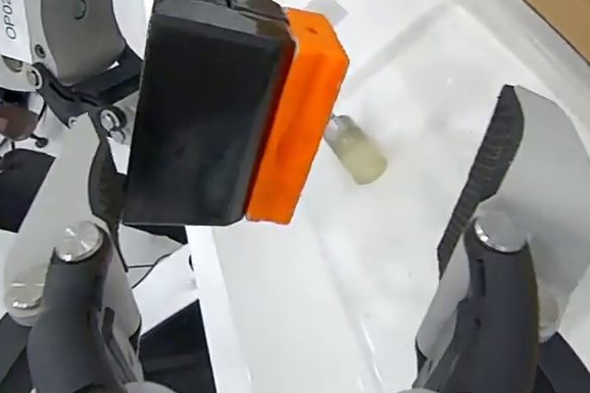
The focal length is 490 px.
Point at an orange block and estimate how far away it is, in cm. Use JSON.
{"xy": [299, 109], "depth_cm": 12.6}
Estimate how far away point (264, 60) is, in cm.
11.7
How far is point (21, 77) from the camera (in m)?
0.191
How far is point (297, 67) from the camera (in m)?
0.120
